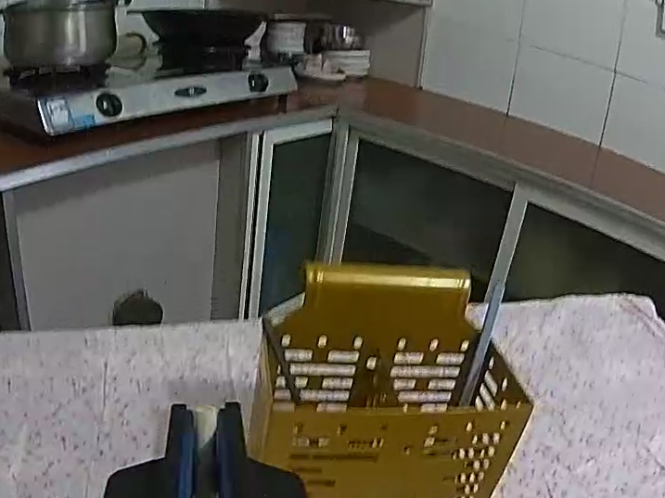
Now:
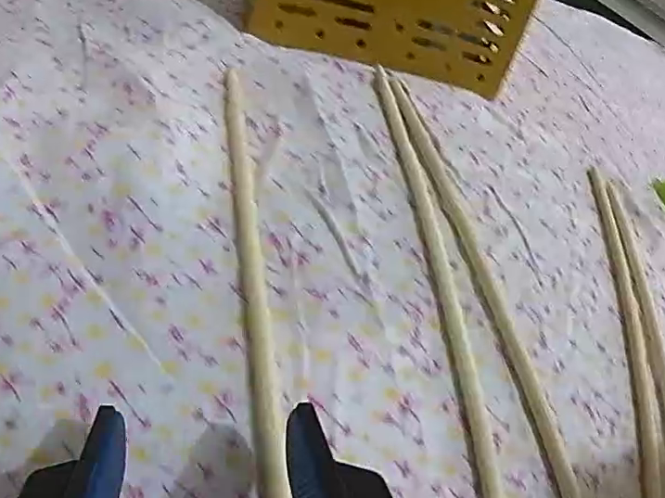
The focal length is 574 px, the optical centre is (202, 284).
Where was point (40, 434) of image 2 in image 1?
out of view
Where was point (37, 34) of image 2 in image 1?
out of view
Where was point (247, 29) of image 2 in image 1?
out of view
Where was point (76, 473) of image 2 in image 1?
out of view
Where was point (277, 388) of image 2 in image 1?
out of view
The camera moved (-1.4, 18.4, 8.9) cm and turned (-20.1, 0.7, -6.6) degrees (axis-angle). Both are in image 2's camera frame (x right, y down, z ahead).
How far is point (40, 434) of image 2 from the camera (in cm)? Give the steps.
In image 1: out of view, so can't triangulate
Depth by eye ≈ 13.8 cm
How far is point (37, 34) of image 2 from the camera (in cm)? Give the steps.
In image 1: out of view, so can't triangulate
Depth by eye ≈ 25.7 cm
